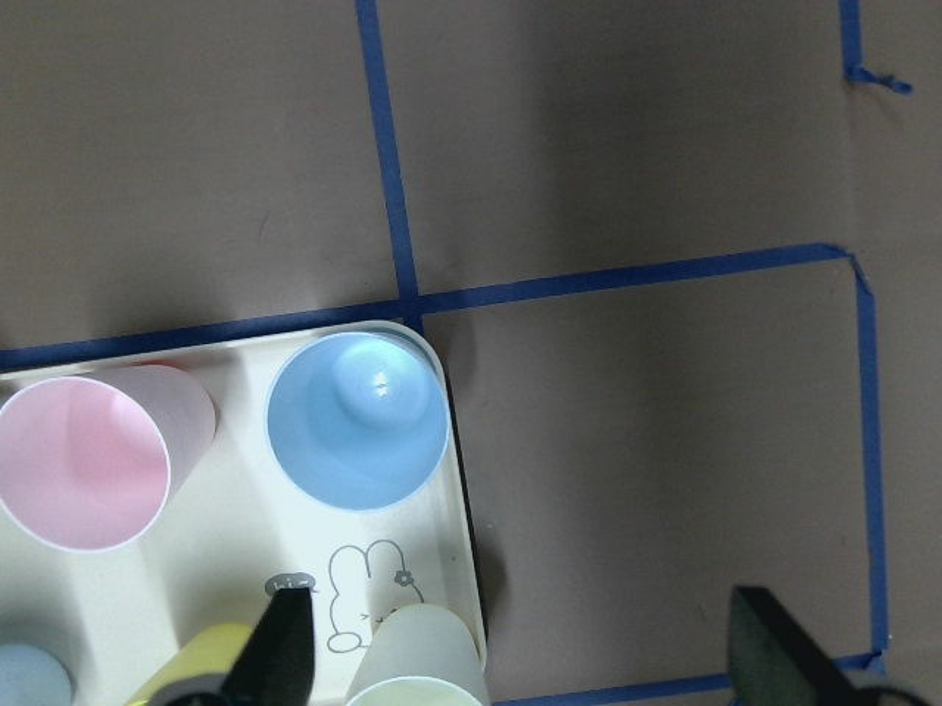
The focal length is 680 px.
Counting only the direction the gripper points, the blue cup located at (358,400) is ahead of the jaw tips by 0.21 meters.
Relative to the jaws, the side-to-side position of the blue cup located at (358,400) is 0.08 meters to the left.
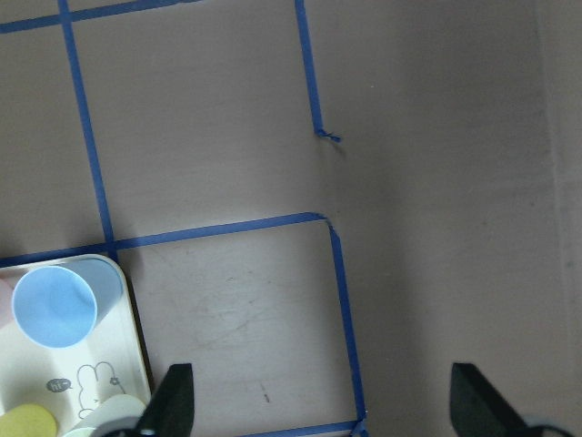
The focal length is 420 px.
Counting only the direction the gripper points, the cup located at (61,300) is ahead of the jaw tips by 0.27 meters.
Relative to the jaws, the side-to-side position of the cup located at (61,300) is 0.25 meters to the left.
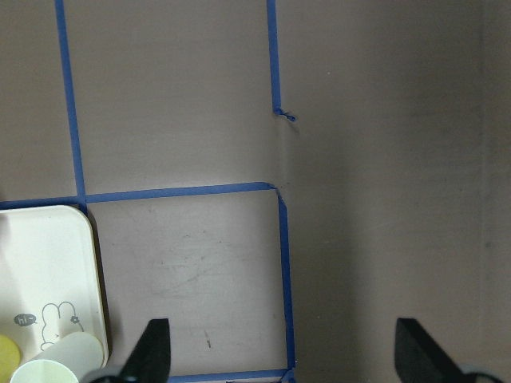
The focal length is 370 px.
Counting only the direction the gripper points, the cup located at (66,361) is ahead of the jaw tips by 0.21 meters.
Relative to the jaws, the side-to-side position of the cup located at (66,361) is 0.22 meters to the left.
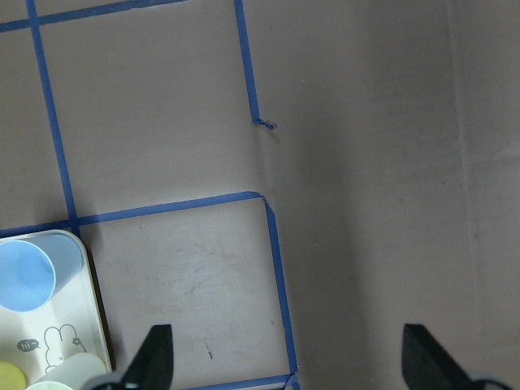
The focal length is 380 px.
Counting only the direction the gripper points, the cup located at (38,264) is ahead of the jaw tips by 0.29 meters.
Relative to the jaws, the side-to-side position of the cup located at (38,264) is 0.29 meters to the left.
